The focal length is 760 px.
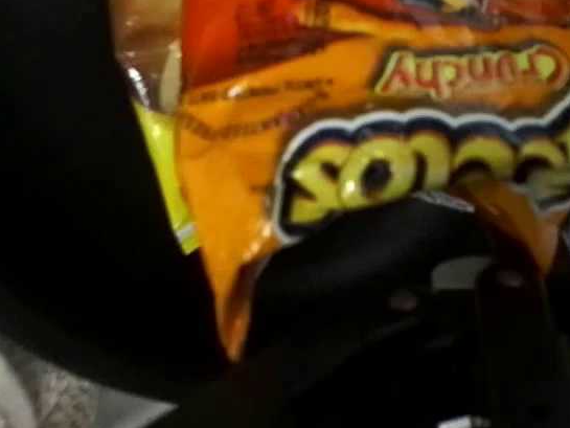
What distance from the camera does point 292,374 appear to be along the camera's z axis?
0.11 meters

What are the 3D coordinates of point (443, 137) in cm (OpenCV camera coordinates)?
(2.7, -1.3, 12.8)

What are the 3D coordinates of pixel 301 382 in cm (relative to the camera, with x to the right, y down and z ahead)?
(0.3, 2.2, 10.4)

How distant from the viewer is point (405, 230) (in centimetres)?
29.5

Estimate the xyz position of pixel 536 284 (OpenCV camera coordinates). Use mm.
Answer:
(39, 11, 116)

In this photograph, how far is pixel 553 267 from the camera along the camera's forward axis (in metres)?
0.13

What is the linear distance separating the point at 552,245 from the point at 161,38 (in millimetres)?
115

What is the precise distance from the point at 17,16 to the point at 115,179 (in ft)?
0.19

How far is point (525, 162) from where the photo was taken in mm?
133

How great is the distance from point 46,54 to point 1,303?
74 mm

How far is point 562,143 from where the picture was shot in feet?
0.44

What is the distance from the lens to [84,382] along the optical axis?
25.2 centimetres

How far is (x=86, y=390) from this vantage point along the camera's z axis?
0.830ft

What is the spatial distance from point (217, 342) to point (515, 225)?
0.457 feet

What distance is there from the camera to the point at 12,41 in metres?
0.22

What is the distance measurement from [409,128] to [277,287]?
16.4 centimetres

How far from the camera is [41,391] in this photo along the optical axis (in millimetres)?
224
